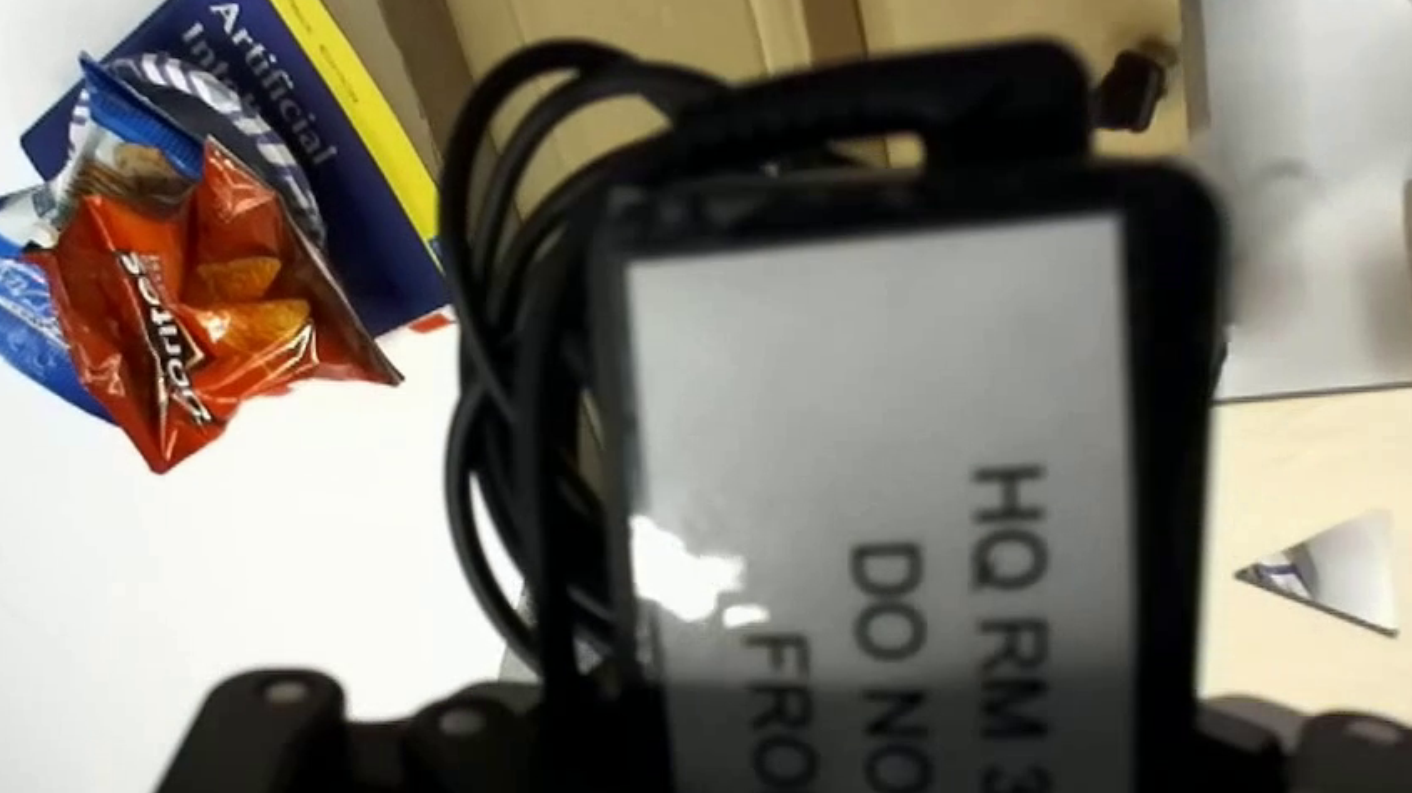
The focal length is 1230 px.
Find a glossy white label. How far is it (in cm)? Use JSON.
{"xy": [884, 598], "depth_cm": 10.9}
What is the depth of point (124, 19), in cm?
62.8
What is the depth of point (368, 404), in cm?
68.1
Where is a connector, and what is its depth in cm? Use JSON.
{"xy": [1128, 92], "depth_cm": 40.1}
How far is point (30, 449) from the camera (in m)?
0.883
